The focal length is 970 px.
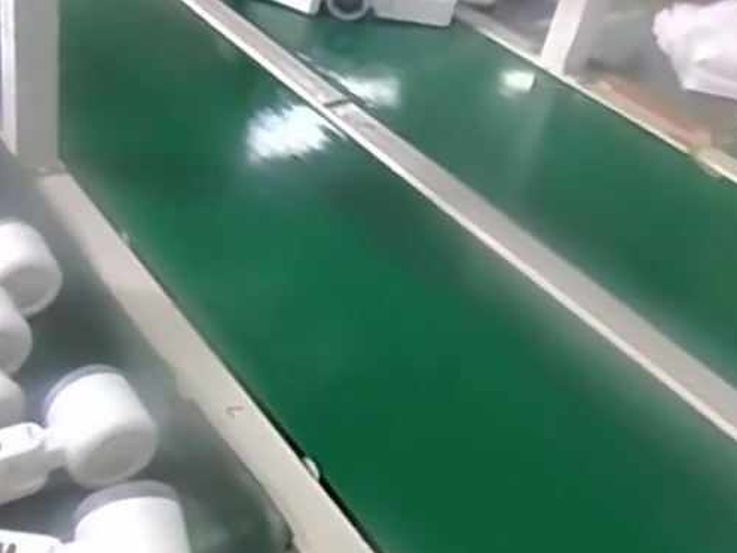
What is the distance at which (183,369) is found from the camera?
66.3cm

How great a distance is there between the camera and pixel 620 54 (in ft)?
5.044

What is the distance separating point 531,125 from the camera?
4.351 feet

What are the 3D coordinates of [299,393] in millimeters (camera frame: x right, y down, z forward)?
(-53, 84, 700)

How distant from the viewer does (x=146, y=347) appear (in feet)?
2.203

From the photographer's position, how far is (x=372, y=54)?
1.331m

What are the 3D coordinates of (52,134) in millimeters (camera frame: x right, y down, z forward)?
(-286, -128, 836)

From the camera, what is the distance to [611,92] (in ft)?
4.026

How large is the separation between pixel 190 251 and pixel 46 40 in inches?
9.03

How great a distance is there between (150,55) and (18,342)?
117.4 centimetres

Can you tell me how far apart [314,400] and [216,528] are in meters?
0.162

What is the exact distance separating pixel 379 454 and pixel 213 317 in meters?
0.161

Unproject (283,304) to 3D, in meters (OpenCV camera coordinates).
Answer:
(-0.069, 0.021, 0.737)

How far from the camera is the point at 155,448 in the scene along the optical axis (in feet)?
1.922

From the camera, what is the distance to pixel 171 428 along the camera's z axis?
1.980 feet

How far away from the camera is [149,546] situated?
19.72 inches

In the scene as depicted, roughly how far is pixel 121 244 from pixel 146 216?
0.150 feet
